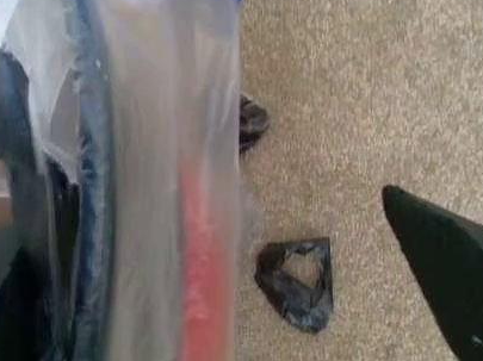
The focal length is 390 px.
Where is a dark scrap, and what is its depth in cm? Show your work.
Position in the image: (305, 305)
Opposite edges: (261, 289), (331, 284)
Apparent size = √((331 - 261)² + (289 - 284)²) = 70 px
True size ≈ 5.7 cm
Depth = focal length · true size / apparent size = 390 · 5.7 / 70 = 31.8 cm
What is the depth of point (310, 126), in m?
0.34
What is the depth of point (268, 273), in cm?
32.9
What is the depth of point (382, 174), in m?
0.32
